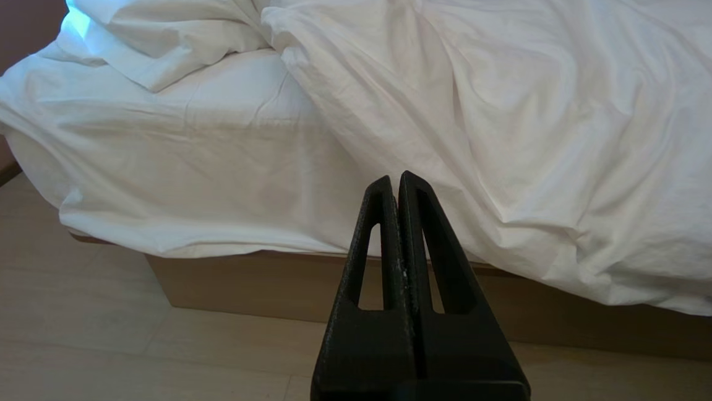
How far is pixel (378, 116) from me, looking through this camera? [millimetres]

420 millimetres

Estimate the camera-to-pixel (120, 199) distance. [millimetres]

685 millimetres

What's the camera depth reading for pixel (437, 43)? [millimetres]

473 millimetres

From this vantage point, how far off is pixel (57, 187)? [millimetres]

714 millimetres

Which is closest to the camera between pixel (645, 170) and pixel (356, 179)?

pixel (645, 170)

